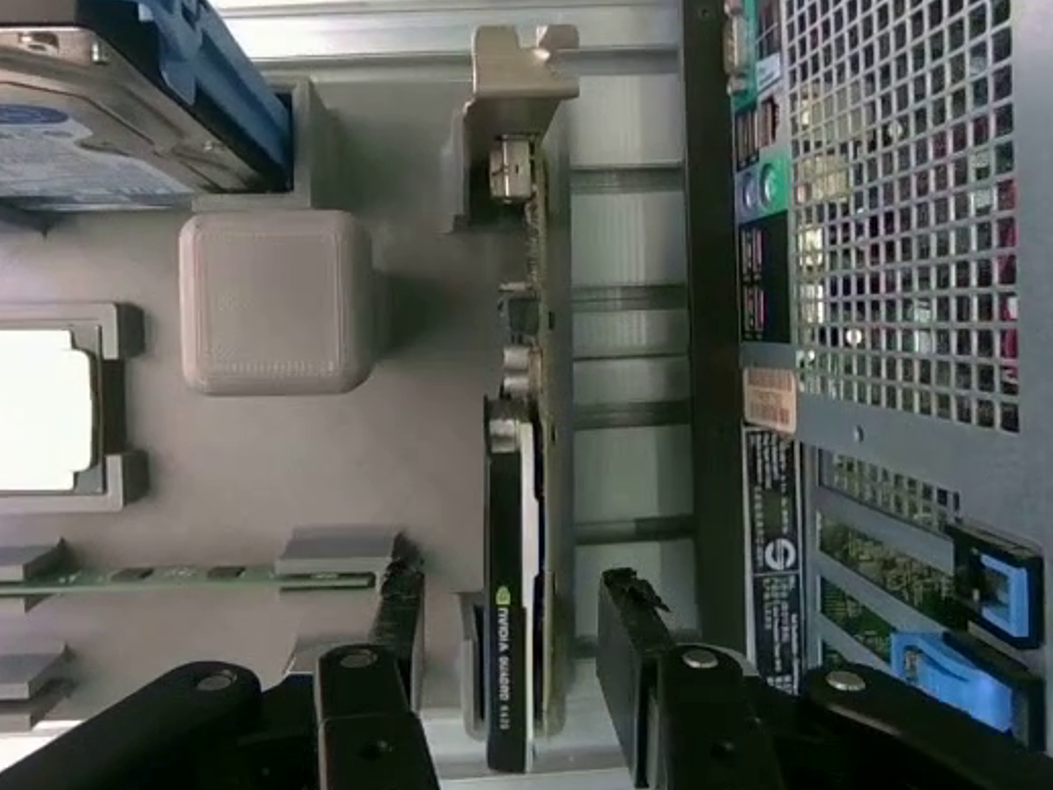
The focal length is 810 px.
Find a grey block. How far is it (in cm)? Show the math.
Pixel: (278, 303)
Edges: (180, 302), (372, 302)
Span in pixels = 372 - 180 = 192 px
Physical span ~ 3.0 cm
Depth = focal length * physical span / span in pixels = 810 * 3.0 / 192 = 12.7 cm
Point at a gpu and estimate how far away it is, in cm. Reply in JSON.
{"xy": [513, 466], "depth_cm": 19.3}
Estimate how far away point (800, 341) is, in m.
0.215
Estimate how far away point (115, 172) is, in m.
0.197
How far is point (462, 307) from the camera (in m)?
0.265
